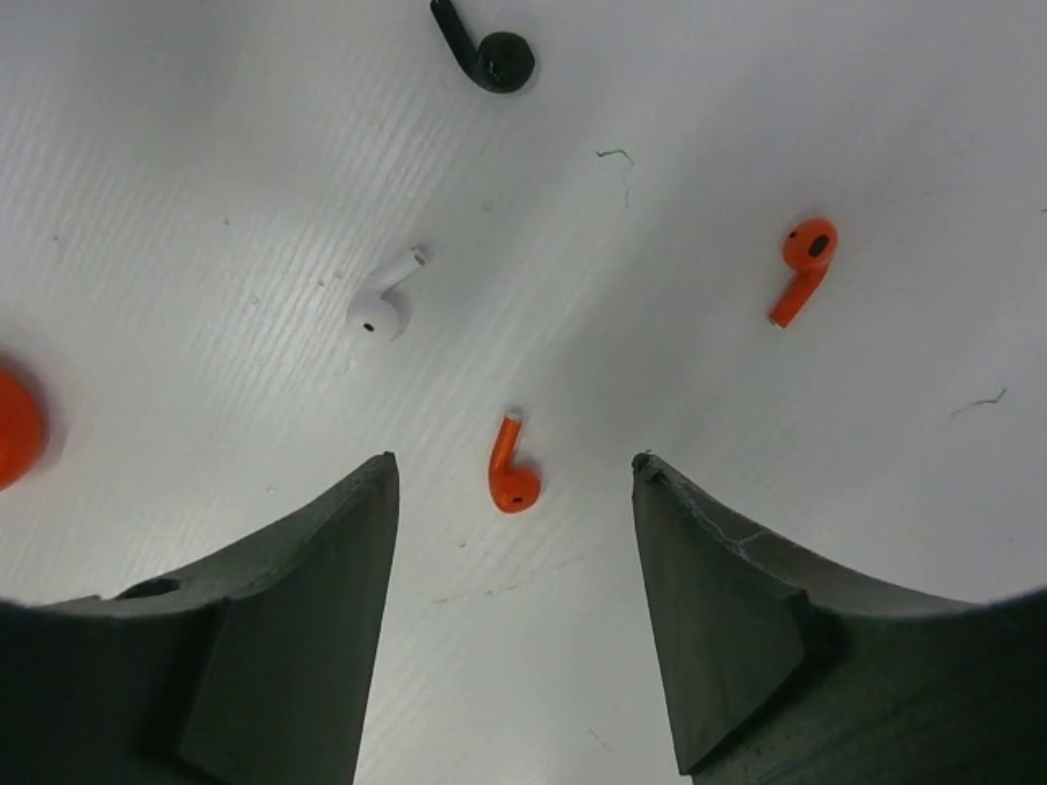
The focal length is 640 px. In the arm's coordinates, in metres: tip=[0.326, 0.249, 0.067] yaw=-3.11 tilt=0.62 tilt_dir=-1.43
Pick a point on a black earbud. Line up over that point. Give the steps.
Black earbud: pixel (499, 64)
Spot straight below the gripper: (531, 398)
Offset right in the image: about -0.009 m
Offset up in the image: about 0.096 m
Image right, in the arm's axes = (cos(yaw), sin(yaw)) = (cos(-3.11), sin(-3.11)) = (-1.000, -0.032)
Image up, in the arm's axes = (-sin(yaw), cos(yaw)) = (0.032, -1.000)
Move = offset right * image right + offset up * image up = -0.009 * (-1.000, -0.032) + 0.096 * (0.032, -1.000) = (0.012, -0.096) m
Goal = tip + move = (0.326, 0.249) + (0.012, -0.096) = (0.338, 0.153) m
Distance to move = sqrt(0.012^2 + (-0.096)^2) = 0.097 m
Lined up already (within 0.02 m)? 0.097 >= 0.02, so no
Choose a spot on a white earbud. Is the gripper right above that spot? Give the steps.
White earbud: pixel (372, 318)
Spot straight below the gripper: (531, 398)
Offset right in the image: about -0.050 m
Offset up in the image: about 0.026 m
Image right, in the arm's axes = (cos(yaw), sin(yaw)) = (cos(-3.11), sin(-3.11)) = (-1.000, -0.032)
Image up, in the arm's axes = (-sin(yaw), cos(yaw)) = (0.032, -1.000)
Move = offset right * image right + offset up * image up = -0.050 * (-1.000, -0.032) + 0.026 * (0.032, -1.000) = (0.051, -0.024) m
Goal = tip + move = (0.326, 0.249) + (0.051, -0.024) = (0.377, 0.225) m
Distance to move = sqrt(0.051^2 + (-0.024)^2) = 0.056 m
Lined up (within 0.02 m)? 0.056 >= 0.02, so no
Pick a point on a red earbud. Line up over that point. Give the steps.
Red earbud: pixel (808, 249)
Spot straight below the gripper: (531, 398)
Offset right in the image: about 0.076 m
Offset up in the image: about 0.049 m
Image right, in the arm's axes = (cos(yaw), sin(yaw)) = (cos(-3.11), sin(-3.11)) = (-1.000, -0.032)
Image up, in the arm's axes = (-sin(yaw), cos(yaw)) = (0.032, -1.000)
Move = offset right * image right + offset up * image up = 0.076 * (-1.000, -0.032) + 0.049 * (0.032, -1.000) = (-0.074, -0.051) m
Goal = tip + move = (0.326, 0.249) + (-0.074, -0.051) = (0.252, 0.198) m
Distance to move = sqrt((-0.074)^2 + (-0.051)^2) = 0.090 m
Lined up already (within 0.02 m)? 0.090 >= 0.02, so no
